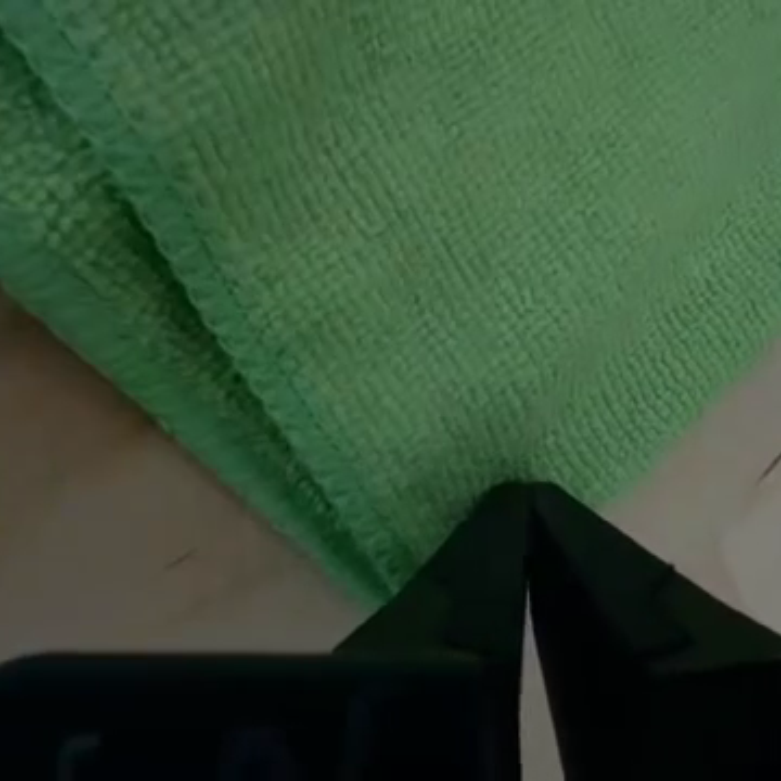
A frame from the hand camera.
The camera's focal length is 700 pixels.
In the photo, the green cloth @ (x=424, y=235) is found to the left of the gripper.
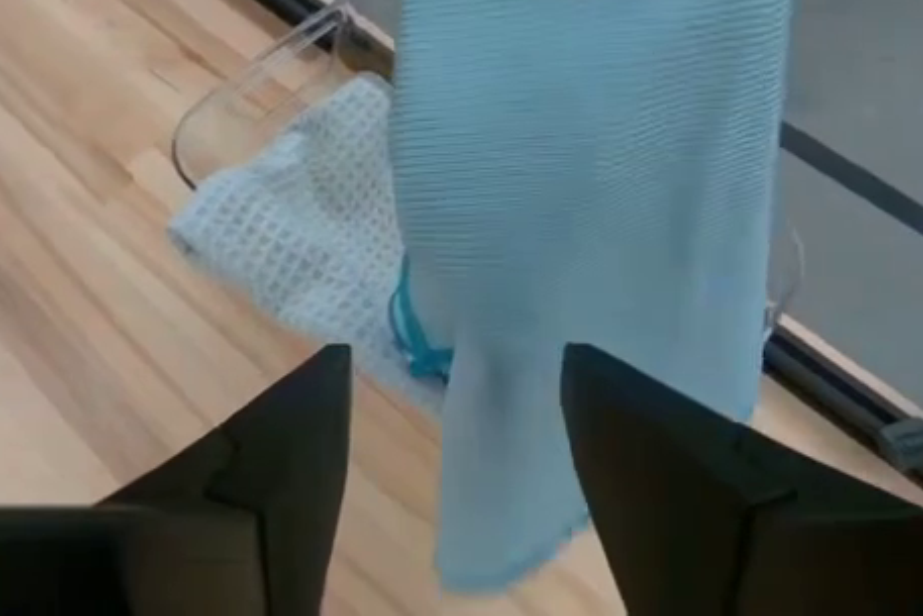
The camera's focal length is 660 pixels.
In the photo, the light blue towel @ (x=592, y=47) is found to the right of the gripper.
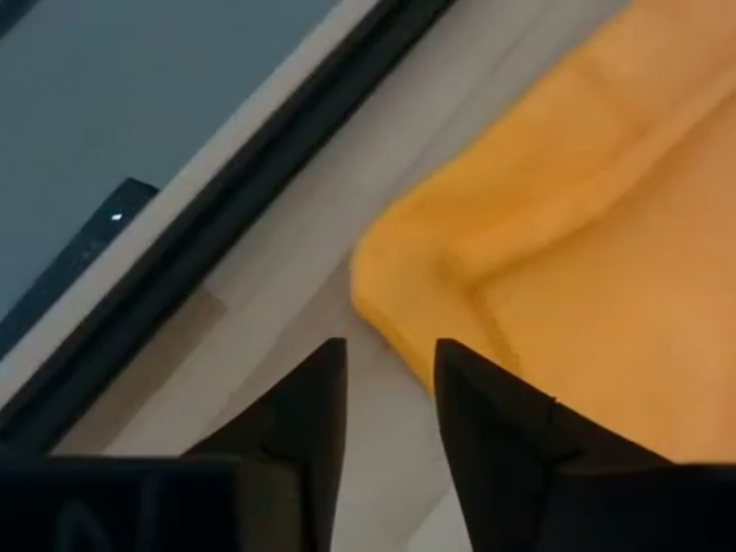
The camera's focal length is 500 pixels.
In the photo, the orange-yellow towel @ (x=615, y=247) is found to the right of the gripper.
